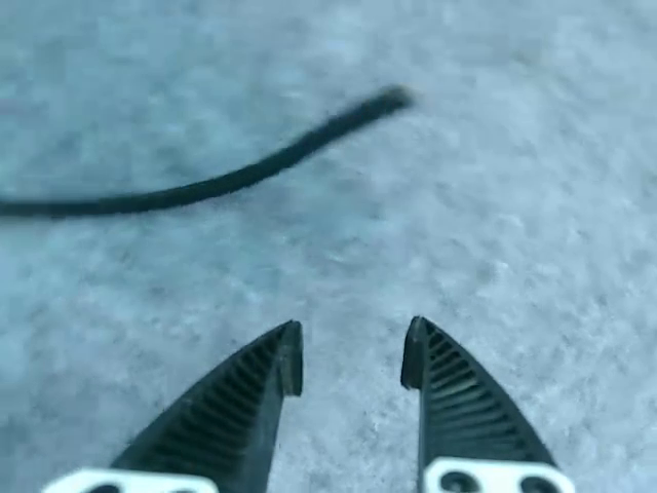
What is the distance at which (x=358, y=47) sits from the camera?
0.13 metres

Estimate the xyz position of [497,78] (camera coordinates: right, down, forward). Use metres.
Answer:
(0.047, -0.050, 0.138)

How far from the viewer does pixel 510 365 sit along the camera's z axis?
152 millimetres

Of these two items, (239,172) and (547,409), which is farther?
(547,409)

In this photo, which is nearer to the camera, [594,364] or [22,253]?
[22,253]

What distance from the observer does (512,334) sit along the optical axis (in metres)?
0.15

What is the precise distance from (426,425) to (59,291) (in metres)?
0.10

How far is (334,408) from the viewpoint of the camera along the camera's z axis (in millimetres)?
146

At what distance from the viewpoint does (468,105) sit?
0.452ft

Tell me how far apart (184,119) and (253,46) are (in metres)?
0.03

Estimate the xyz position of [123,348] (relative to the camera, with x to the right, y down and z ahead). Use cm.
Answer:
(-6.2, 2.9, 13.3)

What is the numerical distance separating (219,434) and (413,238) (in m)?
0.08

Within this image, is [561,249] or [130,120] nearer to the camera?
[130,120]

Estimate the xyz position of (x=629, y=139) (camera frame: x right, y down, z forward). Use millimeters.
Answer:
(92, -34, 147)

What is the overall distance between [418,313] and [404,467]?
52 mm

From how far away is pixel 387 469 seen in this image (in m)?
0.15

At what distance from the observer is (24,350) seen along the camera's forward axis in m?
0.13

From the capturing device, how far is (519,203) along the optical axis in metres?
0.14

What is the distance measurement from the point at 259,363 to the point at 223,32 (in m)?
0.09

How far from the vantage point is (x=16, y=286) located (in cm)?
12.7

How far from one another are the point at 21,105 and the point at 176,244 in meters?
0.05
